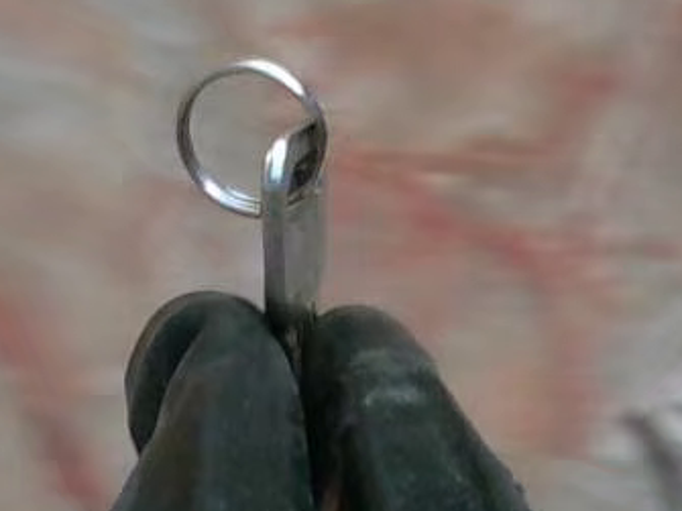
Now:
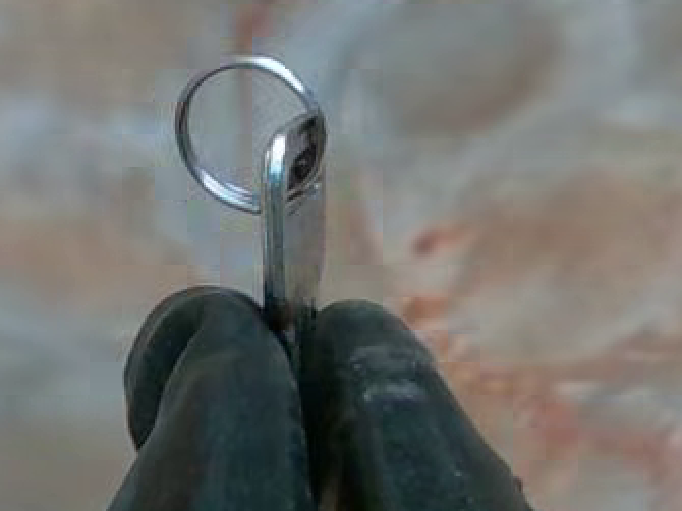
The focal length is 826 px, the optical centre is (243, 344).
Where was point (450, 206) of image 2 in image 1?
[310, 1]
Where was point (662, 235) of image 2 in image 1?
[491, 44]
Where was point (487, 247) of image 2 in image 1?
[345, 40]
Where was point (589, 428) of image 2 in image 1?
[460, 222]
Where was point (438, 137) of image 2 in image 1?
out of view
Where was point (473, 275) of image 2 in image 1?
[337, 64]
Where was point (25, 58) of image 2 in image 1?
out of view
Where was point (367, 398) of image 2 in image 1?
on the gripper
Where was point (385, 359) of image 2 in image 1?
on the gripper
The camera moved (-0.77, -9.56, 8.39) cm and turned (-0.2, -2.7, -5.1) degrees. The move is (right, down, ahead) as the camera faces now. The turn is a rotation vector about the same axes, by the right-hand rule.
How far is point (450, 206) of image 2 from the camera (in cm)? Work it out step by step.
In image 1: (310, 1)
Lens distortion: small
Without the rotation = (310, 1) rotated by (0.2, 2.7, 5.1) degrees = (380, 5)
Parallax in y = 5 − 206 = -201 px
Pixels from centre = 5 − 344 = -339 px
Depth = (focal length × move down − pixels from centre × move ahead) / parallax = (826 × (-9.56) − (-339) × 8.39) / (-201) = (-7896.56 − (-2844.21)) / (-201) = -5052.35 / (-201) = 25.1 cm
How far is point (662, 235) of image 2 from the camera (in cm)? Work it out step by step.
In image 1: (491, 44)
Lens distortion: small
Without the rotation = (491, 44) rotated by (0.2, 2.7, 5.1) degrees = (561, 61)
Parallax in y = 61 − 235 = -174 px
Pixels from centre = 61 − 344 = -283 px
Depth = (focal length × move down − pixels from centre × move ahead) / parallax = (826 × (-9.56) − (-283) × 8.39) / (-174) = (-7896.56 − (-2374.37)) / (-174) = -5522.19 / (-174) = 31.7 cm
